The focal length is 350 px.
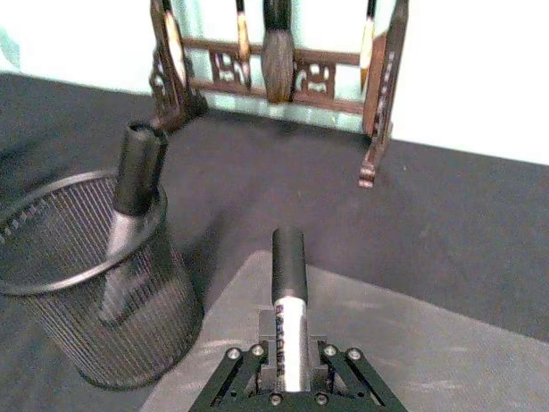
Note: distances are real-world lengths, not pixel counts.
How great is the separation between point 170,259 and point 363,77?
0.235 meters

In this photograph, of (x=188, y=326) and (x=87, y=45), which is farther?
(x=87, y=45)

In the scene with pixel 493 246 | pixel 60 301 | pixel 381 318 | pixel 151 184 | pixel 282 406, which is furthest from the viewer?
pixel 493 246

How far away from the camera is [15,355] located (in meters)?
0.219

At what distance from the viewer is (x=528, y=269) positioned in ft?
0.818

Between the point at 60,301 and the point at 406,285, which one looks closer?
the point at 60,301

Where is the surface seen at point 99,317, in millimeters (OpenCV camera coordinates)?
(-81, 52, 162)

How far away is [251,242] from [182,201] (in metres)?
0.090

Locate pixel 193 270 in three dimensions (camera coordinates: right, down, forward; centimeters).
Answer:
(-6.2, 4.9, 26.8)

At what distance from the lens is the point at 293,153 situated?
390 millimetres

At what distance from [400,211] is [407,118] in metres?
0.132

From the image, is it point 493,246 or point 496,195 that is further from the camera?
point 496,195

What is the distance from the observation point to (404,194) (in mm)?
323

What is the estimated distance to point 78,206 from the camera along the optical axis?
209 mm

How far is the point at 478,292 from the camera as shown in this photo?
0.777 ft

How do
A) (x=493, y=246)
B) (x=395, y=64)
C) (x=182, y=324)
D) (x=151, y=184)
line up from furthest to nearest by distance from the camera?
(x=395, y=64), (x=493, y=246), (x=182, y=324), (x=151, y=184)

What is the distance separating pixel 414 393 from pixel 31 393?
21.8cm

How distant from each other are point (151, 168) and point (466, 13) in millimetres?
305

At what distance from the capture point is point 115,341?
174 mm

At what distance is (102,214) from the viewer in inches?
8.53

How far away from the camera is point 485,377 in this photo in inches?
7.62

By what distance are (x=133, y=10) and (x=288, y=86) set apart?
11.01 inches

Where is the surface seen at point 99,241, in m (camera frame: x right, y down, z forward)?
(-0.112, 0.023, 0.224)
